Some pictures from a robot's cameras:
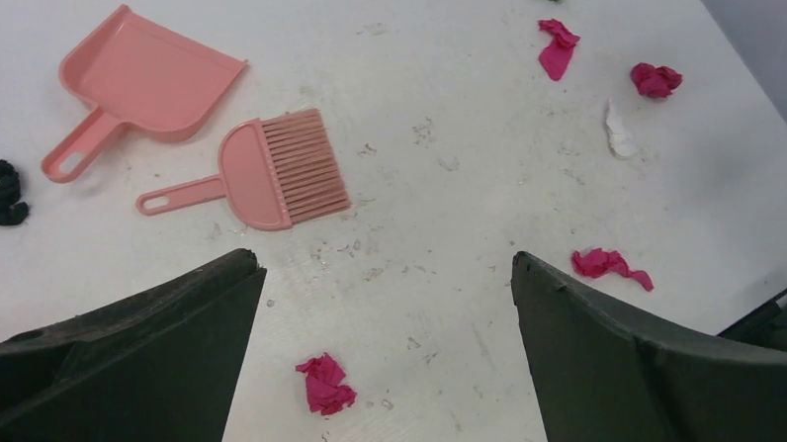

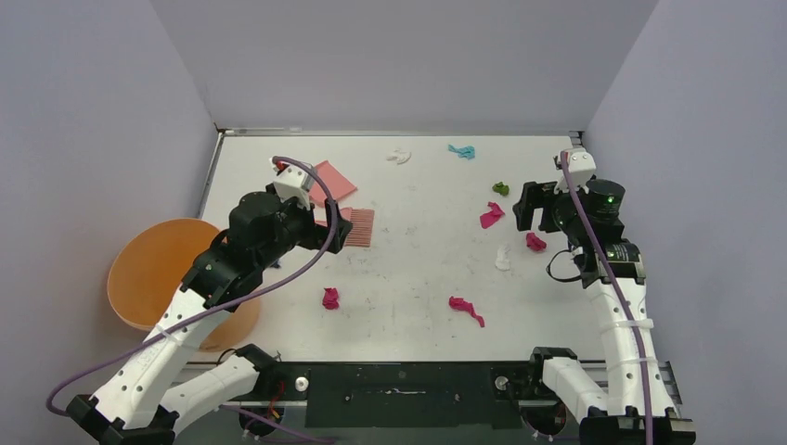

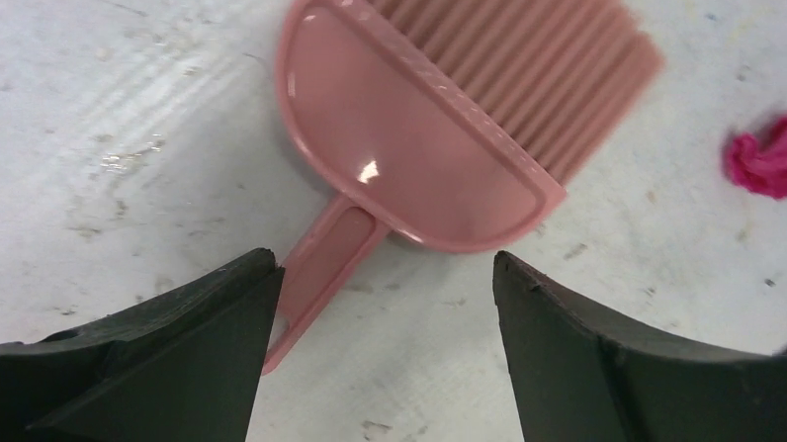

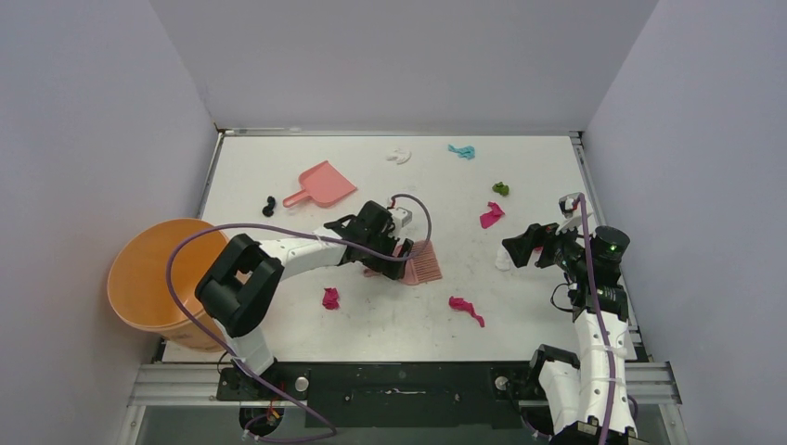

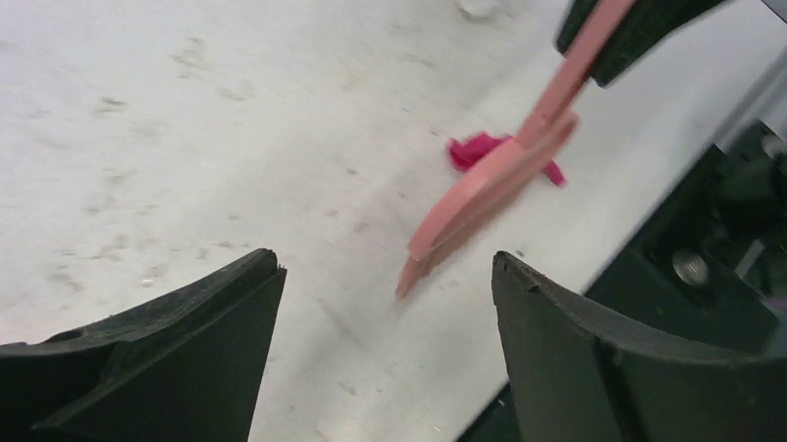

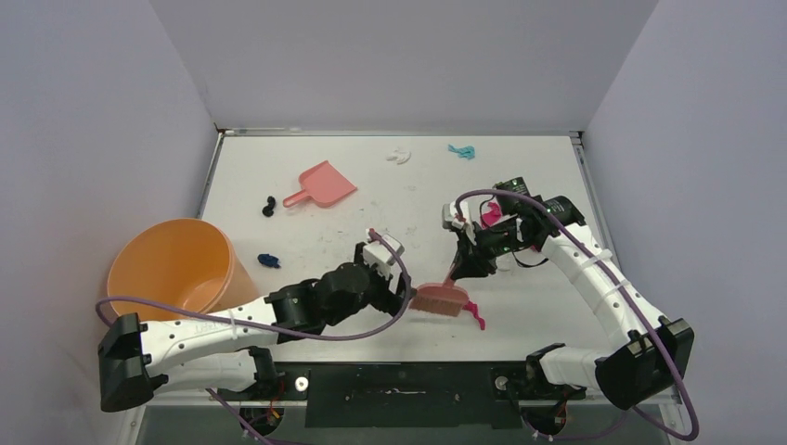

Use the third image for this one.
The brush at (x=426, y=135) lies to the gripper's right.
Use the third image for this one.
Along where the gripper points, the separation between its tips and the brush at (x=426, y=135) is four centimetres.
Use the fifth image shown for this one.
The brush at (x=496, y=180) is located seven centimetres from the end effector's fingertips.
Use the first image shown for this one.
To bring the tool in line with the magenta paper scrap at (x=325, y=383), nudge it left.
